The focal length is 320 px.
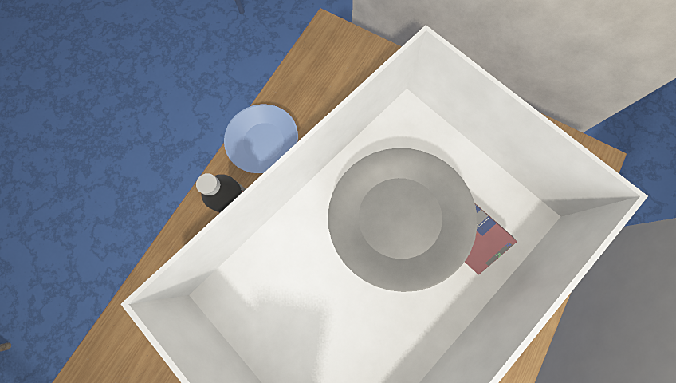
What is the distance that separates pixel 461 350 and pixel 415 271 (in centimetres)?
14.2

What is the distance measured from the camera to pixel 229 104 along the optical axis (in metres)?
1.552

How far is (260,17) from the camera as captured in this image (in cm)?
167.2

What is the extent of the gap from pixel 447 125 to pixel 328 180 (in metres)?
0.266

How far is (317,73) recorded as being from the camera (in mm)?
690

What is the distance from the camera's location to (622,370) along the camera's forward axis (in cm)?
65.9

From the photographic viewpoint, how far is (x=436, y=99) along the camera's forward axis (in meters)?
0.623

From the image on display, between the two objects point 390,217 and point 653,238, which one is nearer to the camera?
point 390,217

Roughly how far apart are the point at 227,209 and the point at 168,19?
5.614ft

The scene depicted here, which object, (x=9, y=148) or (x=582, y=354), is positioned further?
(x=9, y=148)

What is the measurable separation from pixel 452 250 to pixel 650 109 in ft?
5.517

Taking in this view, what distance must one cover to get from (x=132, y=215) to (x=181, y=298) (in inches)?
43.15

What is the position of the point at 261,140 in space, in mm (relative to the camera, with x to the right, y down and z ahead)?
(-154, -104, 650)

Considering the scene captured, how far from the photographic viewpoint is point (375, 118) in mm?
656

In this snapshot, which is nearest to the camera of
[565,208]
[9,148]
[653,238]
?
[565,208]

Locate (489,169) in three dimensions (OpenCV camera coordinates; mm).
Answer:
(295, -43, 625)

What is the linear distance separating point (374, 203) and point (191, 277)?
32.7 centimetres

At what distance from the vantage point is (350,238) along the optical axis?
0.541m

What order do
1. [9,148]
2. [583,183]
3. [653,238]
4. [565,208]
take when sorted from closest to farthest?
[583,183]
[565,208]
[653,238]
[9,148]

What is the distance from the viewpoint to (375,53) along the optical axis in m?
0.698

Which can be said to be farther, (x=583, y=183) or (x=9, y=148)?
(x=9, y=148)

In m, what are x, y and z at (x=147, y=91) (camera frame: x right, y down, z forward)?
(-0.942, -0.493, 1.581)

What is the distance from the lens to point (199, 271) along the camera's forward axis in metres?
0.533
